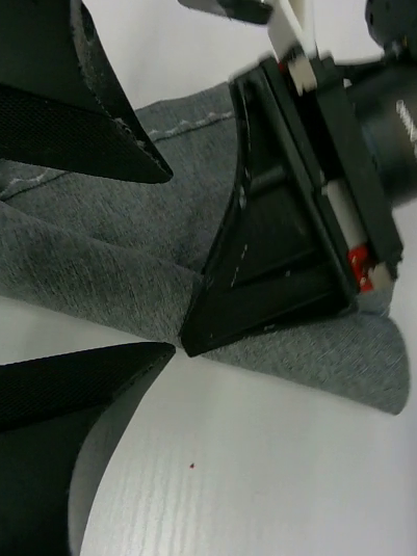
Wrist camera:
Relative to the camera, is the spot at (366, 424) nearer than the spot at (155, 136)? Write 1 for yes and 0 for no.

1

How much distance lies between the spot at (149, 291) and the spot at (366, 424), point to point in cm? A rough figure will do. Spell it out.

fourteen centimetres

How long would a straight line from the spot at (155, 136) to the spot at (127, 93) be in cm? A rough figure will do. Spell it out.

four centimetres

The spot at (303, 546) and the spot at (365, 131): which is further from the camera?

the spot at (303, 546)

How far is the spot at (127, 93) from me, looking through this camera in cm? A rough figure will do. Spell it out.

twenty-eight centimetres

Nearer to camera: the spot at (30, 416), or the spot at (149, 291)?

the spot at (30, 416)

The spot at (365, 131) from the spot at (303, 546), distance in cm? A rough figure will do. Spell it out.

nineteen centimetres

